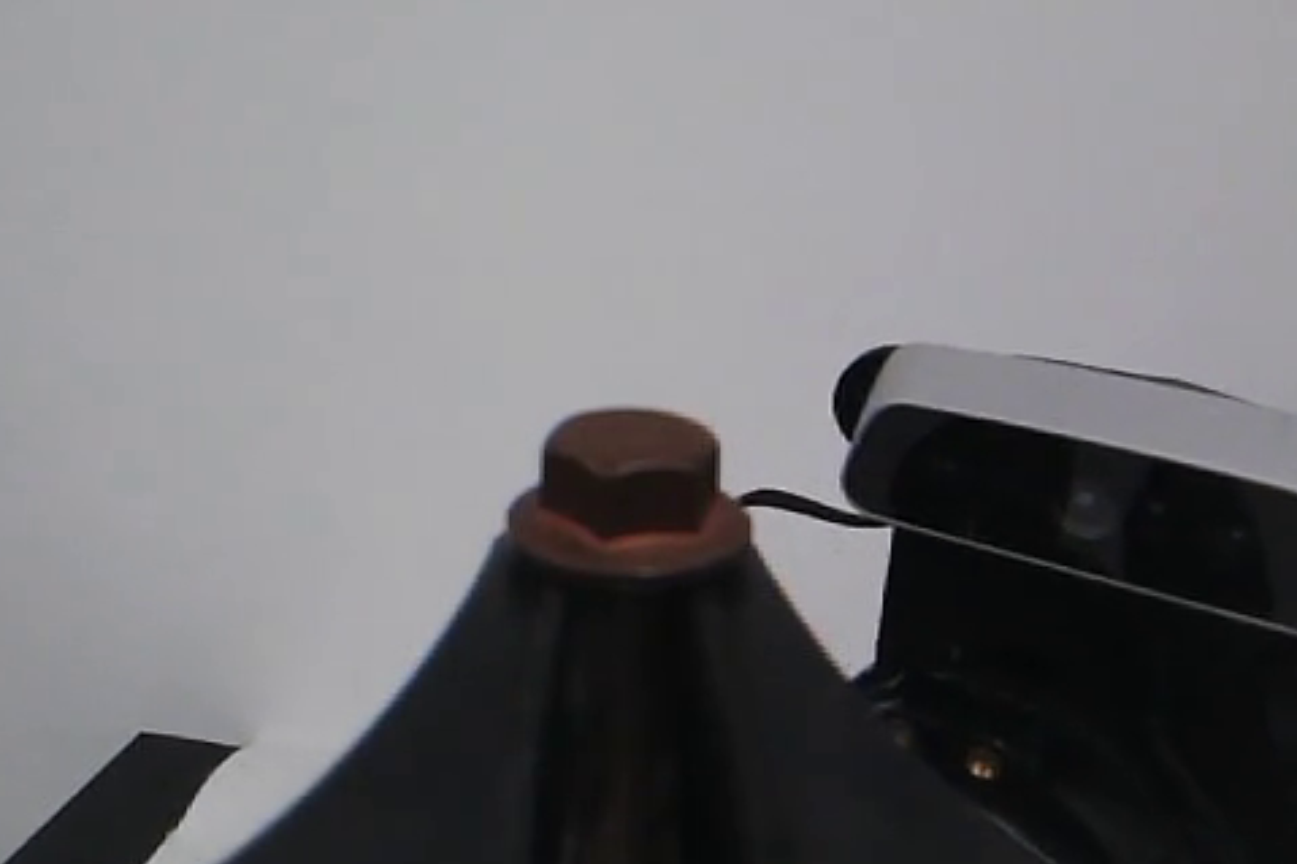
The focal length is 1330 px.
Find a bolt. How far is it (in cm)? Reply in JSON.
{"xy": [629, 483], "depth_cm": 10.6}
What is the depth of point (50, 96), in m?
0.70
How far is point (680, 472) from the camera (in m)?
0.11
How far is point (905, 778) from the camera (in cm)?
7.9
